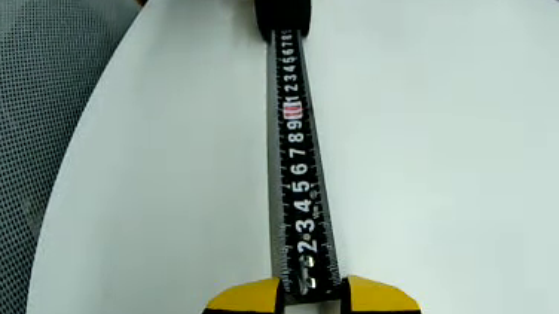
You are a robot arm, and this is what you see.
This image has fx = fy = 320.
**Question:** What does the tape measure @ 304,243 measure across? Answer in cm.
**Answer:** 2.5 cm

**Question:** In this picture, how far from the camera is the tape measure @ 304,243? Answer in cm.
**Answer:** 12.7 cm

